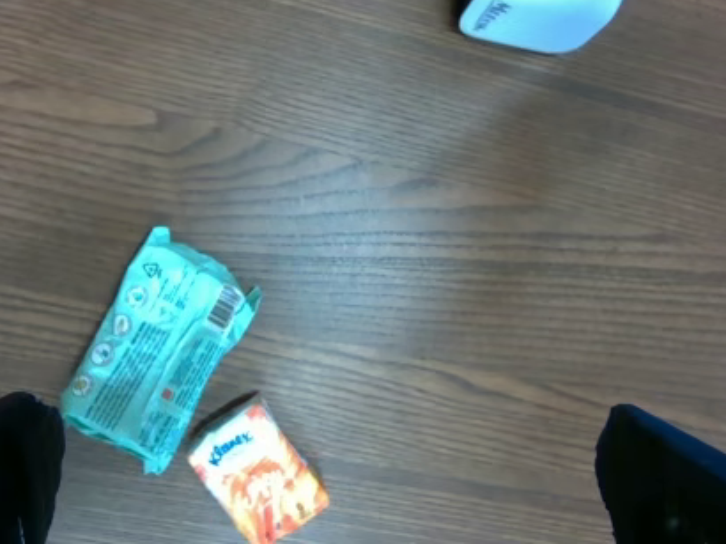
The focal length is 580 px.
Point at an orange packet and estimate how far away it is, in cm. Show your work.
Position in the image: (257, 475)
Edges: (220, 501), (294, 448)
Size in pixels = sqrt((294 - 220)**2 + (501 - 448)**2) = 91 px
True size ~ 5.0 cm
Depth = focal length * true size / size in pixels = 580 * 5.0 / 91 = 31.9 cm
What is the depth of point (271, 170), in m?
0.367
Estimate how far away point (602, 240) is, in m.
0.404
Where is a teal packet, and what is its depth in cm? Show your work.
Position in the image: (183, 310)
Edges: (104, 442), (209, 259)
Size in pixels = sqrt((209 - 104)**2 + (442 - 259)**2) = 211 px
True size ~ 11.5 cm
Depth = focal length * true size / size in pixels = 580 * 11.5 / 211 = 31.6 cm
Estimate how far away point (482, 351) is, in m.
0.385
